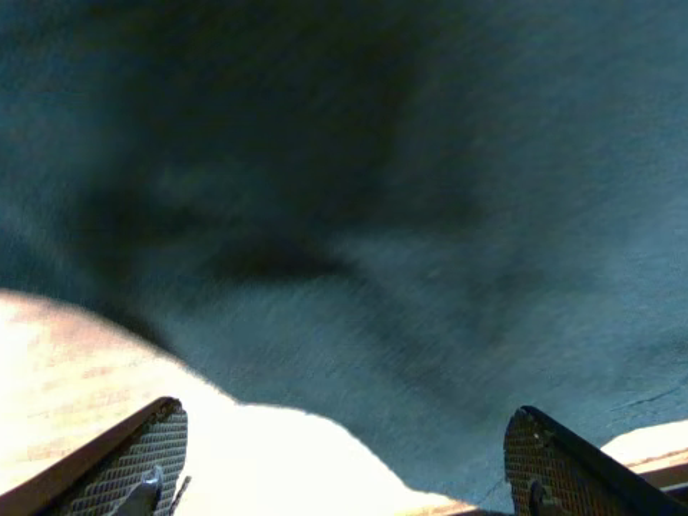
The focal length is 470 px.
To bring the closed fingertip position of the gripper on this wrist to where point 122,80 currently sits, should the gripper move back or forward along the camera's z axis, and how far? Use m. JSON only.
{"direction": "back", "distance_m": 0.024}

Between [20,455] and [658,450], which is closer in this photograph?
[20,455]

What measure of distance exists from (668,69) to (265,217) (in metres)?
0.075

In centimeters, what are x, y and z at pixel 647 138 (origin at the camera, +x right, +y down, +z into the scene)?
(5.7, -2.2, 8.6)

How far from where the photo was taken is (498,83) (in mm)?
77

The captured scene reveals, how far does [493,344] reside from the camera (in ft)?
0.352

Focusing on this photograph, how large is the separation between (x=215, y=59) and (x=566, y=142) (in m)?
0.063

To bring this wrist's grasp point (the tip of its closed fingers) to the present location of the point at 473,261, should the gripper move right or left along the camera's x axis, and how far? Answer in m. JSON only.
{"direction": "right", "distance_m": 0.026}

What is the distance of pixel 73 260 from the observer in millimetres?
86

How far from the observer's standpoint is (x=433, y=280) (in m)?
0.097

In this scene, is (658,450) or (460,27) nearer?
(460,27)

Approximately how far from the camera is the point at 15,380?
0.104m

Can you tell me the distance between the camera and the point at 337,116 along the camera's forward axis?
0.078 metres

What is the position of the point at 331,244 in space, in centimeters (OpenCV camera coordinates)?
(-0.2, -0.3, 9.1)

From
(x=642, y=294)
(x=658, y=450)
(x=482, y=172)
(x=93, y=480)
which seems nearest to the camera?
(x=93, y=480)

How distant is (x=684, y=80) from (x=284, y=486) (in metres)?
0.137

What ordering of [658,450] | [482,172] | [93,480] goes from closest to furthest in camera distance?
[93,480] < [482,172] < [658,450]

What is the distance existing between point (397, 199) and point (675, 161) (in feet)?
0.181

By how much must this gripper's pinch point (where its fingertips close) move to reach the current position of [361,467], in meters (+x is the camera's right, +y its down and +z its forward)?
(0.005, 0.027, 0.039)

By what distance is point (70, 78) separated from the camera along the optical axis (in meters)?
0.070

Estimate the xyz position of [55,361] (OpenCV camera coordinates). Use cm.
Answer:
(-6.3, 2.3, 10.2)

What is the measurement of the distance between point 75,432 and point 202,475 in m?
0.035

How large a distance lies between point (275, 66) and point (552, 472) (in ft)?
0.257

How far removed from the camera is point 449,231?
0.302 ft

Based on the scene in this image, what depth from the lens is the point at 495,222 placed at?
92 millimetres

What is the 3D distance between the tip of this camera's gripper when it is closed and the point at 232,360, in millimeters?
28
